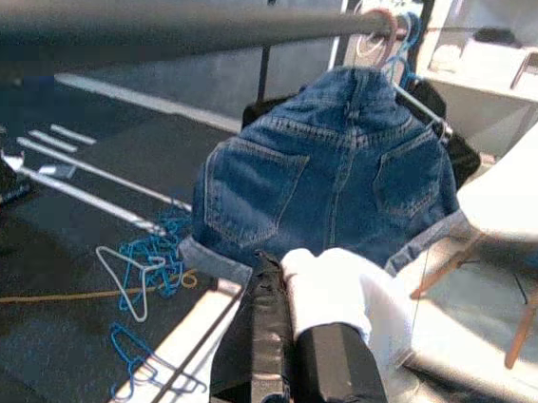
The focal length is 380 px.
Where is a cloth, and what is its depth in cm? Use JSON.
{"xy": [338, 168], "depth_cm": 51.3}
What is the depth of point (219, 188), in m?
0.475
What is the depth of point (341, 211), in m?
0.548
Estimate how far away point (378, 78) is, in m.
0.479
